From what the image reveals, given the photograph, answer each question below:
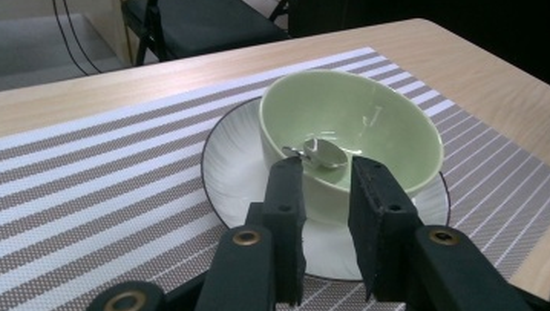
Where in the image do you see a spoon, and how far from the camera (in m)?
(317, 153), 0.246 m

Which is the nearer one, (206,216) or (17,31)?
(206,216)

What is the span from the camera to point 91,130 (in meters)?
0.28

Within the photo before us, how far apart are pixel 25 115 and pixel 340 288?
0.909 ft

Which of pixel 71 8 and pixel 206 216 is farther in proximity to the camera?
pixel 71 8

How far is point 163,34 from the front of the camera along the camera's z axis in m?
0.80

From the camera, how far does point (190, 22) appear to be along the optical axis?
0.94 m

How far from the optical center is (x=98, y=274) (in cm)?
19.5

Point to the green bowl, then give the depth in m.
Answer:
(351, 135), 0.270 m

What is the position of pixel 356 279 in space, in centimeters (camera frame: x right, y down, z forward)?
(4.5, 6.9, 18.1)

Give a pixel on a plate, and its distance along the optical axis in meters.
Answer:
(230,170), 0.251 meters

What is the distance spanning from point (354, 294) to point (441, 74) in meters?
0.36

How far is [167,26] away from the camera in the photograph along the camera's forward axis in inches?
35.32

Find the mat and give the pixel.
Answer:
(85, 202)

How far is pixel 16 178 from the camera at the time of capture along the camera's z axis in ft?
0.77

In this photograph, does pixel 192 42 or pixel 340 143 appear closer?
pixel 340 143

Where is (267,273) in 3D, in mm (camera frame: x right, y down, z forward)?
(-1, 21, 59)

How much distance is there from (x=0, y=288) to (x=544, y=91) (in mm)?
638

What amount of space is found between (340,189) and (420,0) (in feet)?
4.30

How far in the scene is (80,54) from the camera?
4.876 feet

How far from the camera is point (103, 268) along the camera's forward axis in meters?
0.20
